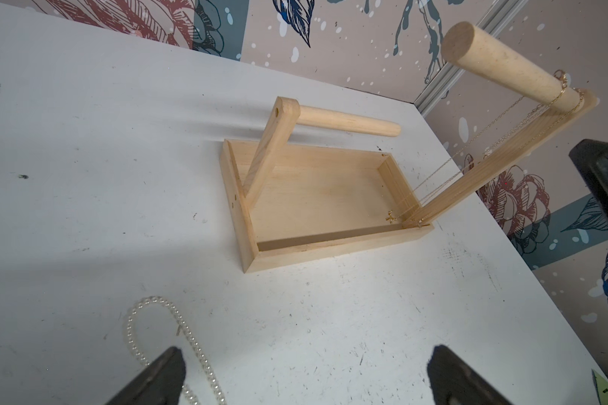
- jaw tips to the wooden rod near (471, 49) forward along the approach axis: 3.5 inches.
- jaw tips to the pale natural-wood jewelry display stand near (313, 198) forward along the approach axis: 10.9 inches.
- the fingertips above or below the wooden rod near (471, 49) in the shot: Below.
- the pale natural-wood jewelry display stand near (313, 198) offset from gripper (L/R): 0.5 inches right.
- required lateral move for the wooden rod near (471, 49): Right.
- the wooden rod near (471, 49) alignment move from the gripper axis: 3.3 inches right, then 3.9 inches up.
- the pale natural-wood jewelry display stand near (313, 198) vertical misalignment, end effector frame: 2.4 inches down.
